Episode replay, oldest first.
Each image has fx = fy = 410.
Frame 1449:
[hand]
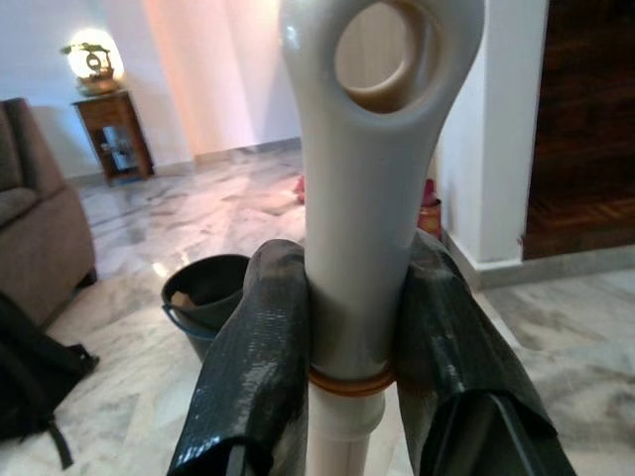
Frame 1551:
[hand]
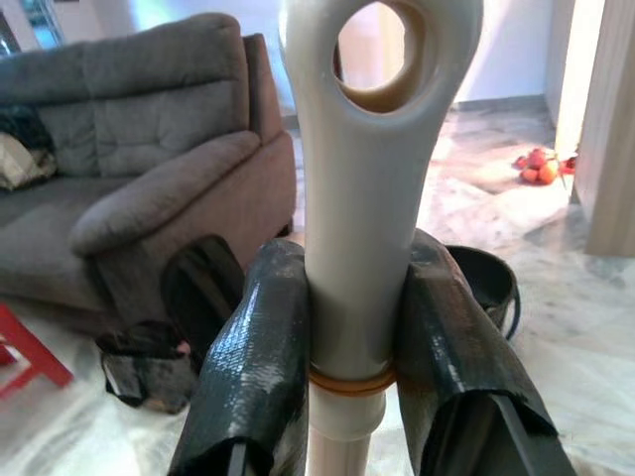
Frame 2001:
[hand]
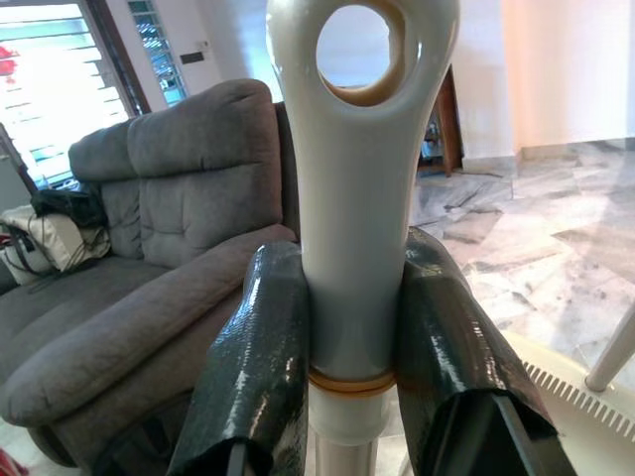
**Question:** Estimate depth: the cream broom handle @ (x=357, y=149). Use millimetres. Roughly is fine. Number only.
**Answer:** 64

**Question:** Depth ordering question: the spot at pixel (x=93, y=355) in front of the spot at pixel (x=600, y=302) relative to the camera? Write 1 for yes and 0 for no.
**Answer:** 1

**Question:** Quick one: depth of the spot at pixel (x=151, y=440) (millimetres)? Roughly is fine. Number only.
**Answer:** 769

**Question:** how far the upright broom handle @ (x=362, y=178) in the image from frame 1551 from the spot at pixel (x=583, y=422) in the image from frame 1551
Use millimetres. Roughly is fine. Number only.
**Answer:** 1096

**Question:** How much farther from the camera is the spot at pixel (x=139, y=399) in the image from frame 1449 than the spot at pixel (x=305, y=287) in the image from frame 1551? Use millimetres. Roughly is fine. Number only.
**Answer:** 1073

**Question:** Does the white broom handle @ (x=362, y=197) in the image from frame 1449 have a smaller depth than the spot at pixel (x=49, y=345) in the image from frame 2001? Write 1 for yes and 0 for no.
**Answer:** 1

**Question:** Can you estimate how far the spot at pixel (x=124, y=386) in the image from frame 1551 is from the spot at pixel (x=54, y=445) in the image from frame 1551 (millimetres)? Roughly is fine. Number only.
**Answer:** 240

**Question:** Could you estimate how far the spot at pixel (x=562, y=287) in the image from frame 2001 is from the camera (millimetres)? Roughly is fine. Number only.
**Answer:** 1332

